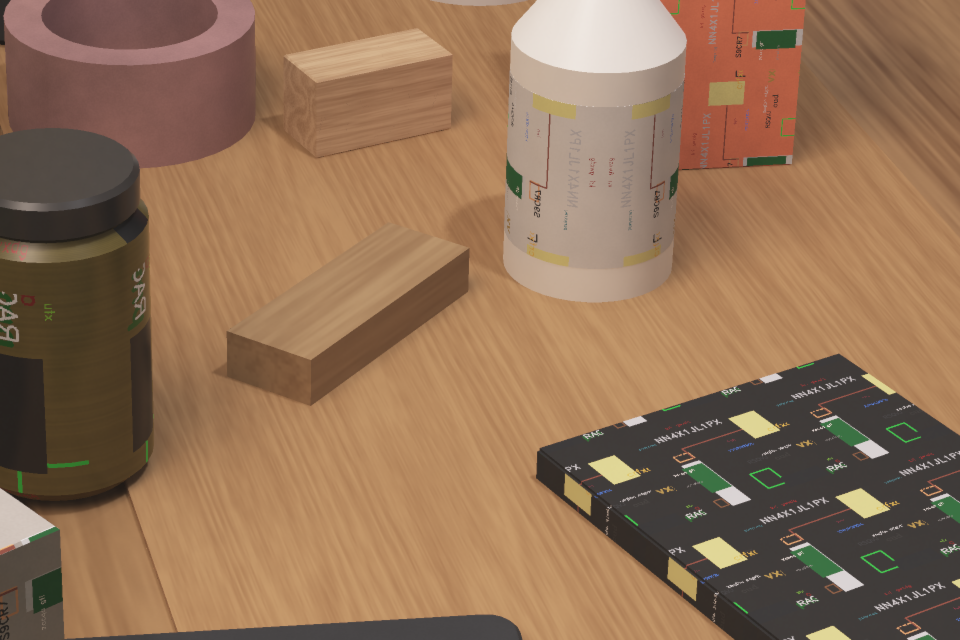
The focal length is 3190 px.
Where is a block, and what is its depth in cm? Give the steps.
Pixel: (367, 92)
Edges: (284, 109), (451, 75)
Span in pixels = sqrt((451 - 284)^2 + (109 - 75)^2) = 170 px
True span ≈ 7.4 cm
Distance from the camera = focal length * true span / span in pixels = 3190 * 7.4 / 170 = 138.9 cm
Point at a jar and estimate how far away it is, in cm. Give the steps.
Pixel: (73, 315)
Edges: (76, 498), (77, 130)
Span in pixels = sqrt((77 - 76)^2 + (498 - 130)^2) = 368 px
True span ≈ 12.8 cm
Distance from the camera = focal length * true span / span in pixels = 3190 * 12.8 / 368 = 111.0 cm
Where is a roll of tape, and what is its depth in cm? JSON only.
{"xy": [136, 86], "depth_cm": 133.5}
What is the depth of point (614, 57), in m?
1.21
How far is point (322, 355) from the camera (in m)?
1.18
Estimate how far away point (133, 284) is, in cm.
109.3
